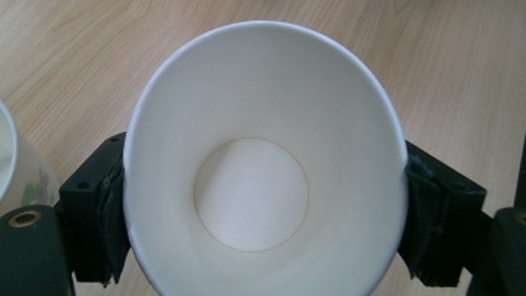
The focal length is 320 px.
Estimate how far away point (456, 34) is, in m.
0.274
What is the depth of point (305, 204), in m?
0.128
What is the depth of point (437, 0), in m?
0.285
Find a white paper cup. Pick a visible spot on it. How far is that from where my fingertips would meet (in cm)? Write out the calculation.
Where the fingertips would meet: pixel (246, 167), depth ≈ 11.4 cm
White paper cup: pixel (265, 157), depth ≈ 13.8 cm
Ahead = object depth − fingertip depth = 13.8 − 11.4 = 2.4 cm
Right of the fingertips ≈ 1.0 cm
Down from the fingertips ≈ -0.3 cm
Distance = √(ahead² + right² + down²) = √(2.4² + 1.0² + (-0.3)²) = 2.6 cm
